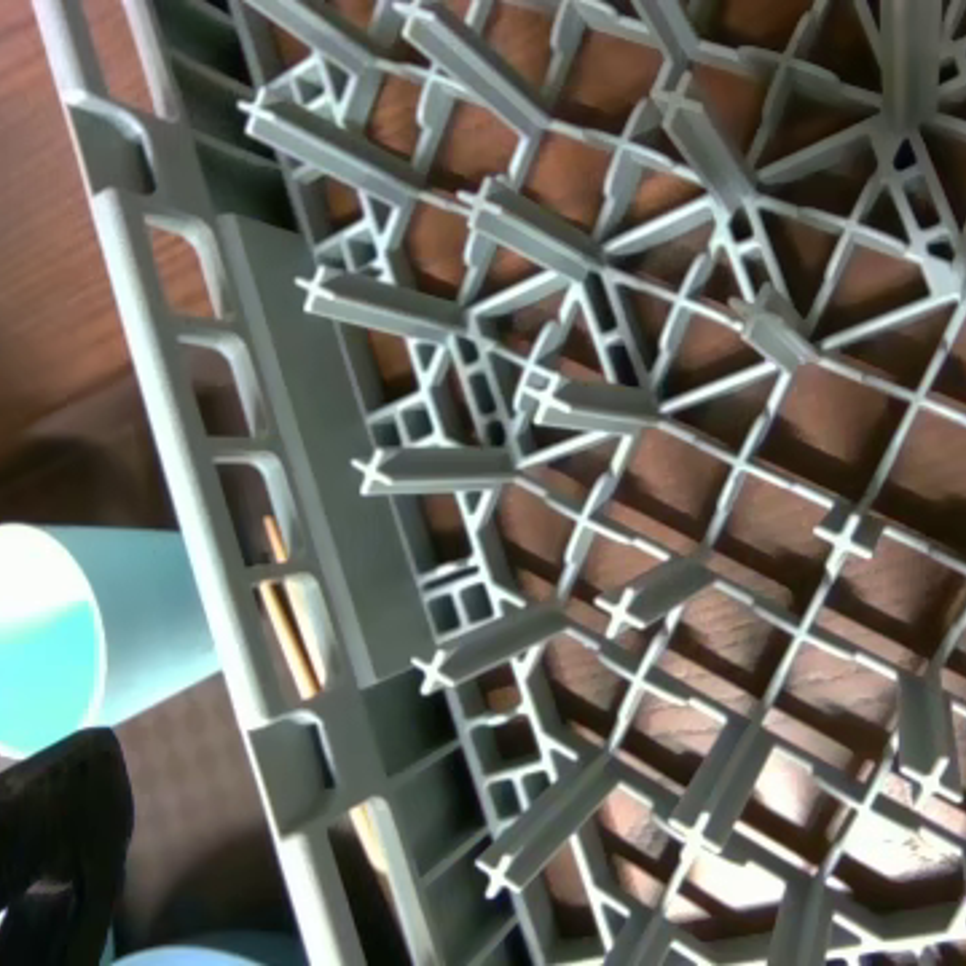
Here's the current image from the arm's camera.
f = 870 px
- remaining TCP advance to the light-blue cup seen at 25,588: 188 mm
- the light-blue cup seen at 25,588 lateral side vs the fingertips: left
